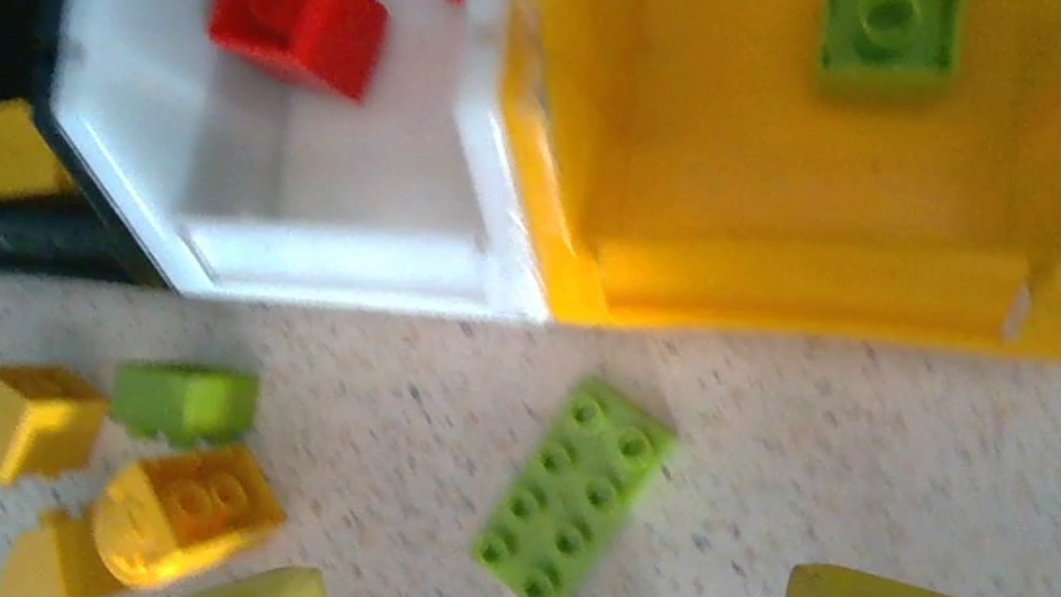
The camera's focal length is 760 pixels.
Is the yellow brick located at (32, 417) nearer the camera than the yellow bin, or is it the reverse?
the yellow bin
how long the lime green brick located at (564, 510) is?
~0.063 meters
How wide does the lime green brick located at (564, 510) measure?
~0.031 meters
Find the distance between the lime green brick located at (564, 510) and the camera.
~0.212 meters
